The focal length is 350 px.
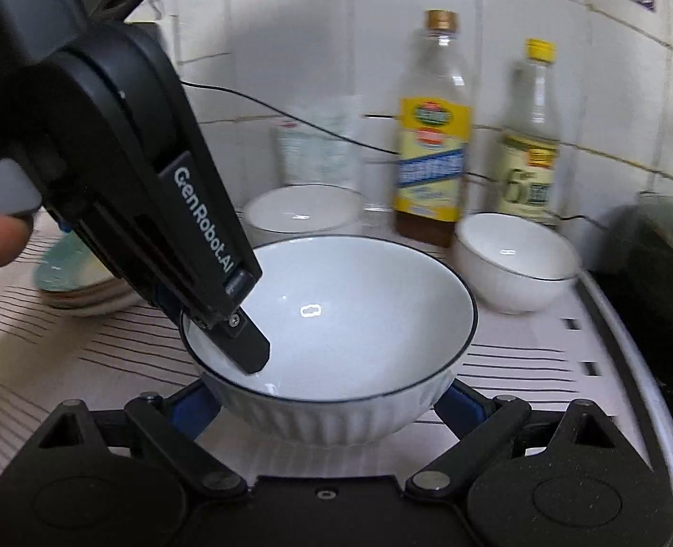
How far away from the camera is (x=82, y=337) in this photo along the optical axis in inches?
10.52

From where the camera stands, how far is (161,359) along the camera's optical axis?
0.25 meters

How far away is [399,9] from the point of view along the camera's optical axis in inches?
12.73

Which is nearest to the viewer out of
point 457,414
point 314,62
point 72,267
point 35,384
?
point 457,414

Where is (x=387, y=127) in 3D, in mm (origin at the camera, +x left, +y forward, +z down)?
(-63, 410, -181)

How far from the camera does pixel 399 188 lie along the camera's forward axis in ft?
1.28

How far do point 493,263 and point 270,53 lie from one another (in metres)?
0.35

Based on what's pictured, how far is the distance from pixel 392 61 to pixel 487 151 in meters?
0.16

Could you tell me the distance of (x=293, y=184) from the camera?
41.4cm

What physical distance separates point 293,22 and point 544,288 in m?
0.39

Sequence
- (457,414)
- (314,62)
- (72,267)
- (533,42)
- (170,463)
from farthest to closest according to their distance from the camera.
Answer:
(314,62) > (72,267) > (533,42) > (457,414) > (170,463)

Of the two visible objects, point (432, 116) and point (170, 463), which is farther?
point (432, 116)

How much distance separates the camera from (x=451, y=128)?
1.055 feet

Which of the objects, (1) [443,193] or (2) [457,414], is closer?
(2) [457,414]

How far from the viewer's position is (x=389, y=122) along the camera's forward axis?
1.336 ft

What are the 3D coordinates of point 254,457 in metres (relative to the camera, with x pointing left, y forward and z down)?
(0.047, 0.183, 0.107)

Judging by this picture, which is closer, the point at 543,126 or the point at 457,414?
the point at 457,414

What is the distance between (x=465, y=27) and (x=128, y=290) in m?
0.45

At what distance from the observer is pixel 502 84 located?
35.1 cm

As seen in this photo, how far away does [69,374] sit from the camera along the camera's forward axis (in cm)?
22.9

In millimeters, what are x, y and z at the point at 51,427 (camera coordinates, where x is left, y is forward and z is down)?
(69, 59, 36)

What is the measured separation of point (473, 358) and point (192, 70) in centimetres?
47.3

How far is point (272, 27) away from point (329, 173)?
20.6 cm
